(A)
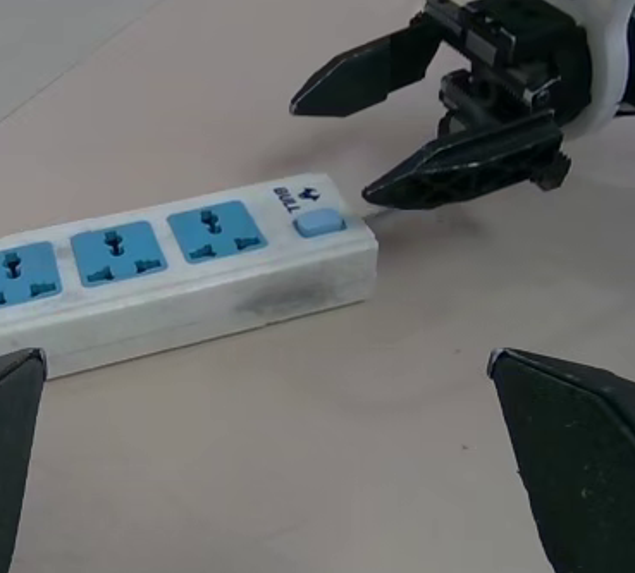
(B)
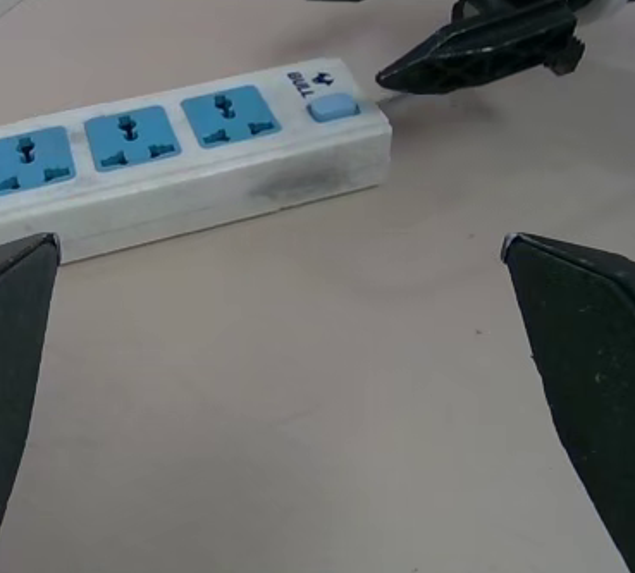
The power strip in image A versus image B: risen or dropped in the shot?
Dropped.
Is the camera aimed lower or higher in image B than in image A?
Lower.
